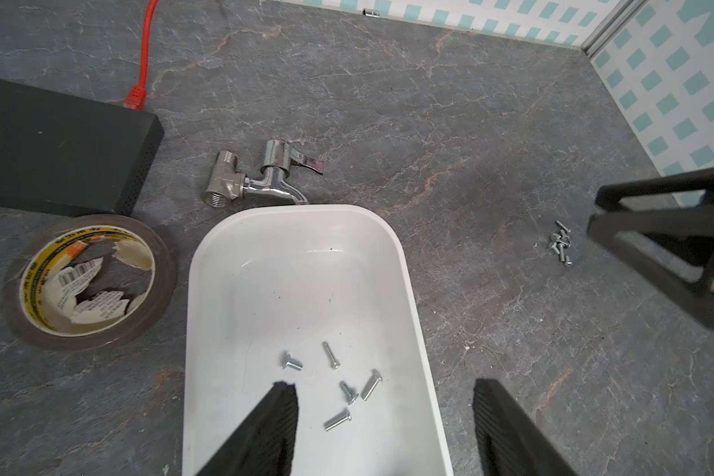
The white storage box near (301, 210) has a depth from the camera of 25 cm.
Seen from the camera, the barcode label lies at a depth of 23 cm.
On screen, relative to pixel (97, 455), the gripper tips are higher.
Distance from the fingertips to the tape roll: 28 cm.
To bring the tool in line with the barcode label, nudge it left.
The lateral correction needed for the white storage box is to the left.
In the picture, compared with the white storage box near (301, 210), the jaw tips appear lower.
